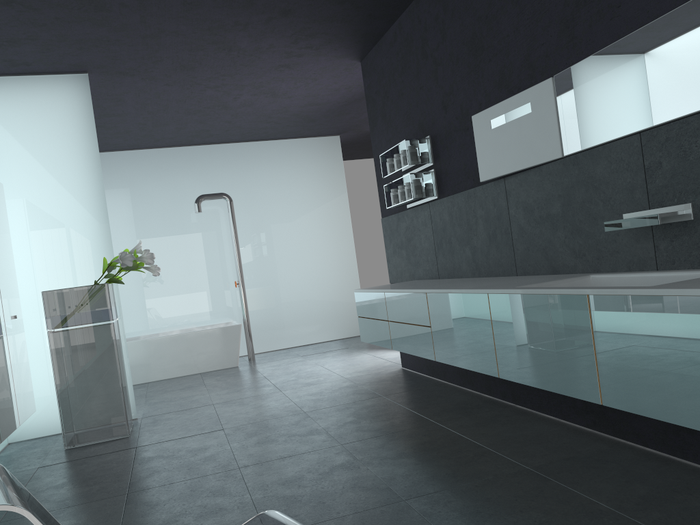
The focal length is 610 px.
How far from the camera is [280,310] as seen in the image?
10941 mm

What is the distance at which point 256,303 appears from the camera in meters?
10.8

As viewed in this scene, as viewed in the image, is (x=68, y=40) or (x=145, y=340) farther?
(x=145, y=340)

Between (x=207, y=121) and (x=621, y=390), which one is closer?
(x=621, y=390)

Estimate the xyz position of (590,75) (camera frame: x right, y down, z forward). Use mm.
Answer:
(1448, -1206, 3652)

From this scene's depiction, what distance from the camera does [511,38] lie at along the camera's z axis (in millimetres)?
4417

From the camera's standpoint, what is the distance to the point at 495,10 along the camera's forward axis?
456 centimetres

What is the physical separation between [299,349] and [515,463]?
7.13 meters

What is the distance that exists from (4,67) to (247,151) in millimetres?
5009

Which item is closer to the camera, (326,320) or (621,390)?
(621,390)

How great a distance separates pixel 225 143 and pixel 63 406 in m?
6.20

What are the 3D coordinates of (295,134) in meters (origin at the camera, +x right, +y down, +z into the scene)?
(-0.97, -2.52, 10.81)

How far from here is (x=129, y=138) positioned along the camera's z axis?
9.53 metres

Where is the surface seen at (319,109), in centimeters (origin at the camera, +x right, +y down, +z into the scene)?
(-47, -256, 932)

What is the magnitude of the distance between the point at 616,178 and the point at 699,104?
0.68 meters

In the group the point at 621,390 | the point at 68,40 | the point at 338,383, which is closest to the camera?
the point at 621,390

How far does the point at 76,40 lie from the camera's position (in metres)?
5.70

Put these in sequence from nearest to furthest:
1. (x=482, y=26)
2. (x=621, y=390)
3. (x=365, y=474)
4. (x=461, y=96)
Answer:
(x=621, y=390) < (x=365, y=474) < (x=482, y=26) < (x=461, y=96)

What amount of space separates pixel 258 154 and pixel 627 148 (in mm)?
8212

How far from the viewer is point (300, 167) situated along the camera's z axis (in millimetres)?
11107

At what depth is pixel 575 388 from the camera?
306 centimetres

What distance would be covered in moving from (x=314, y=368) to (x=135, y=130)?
450 cm

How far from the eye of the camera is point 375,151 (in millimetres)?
7349
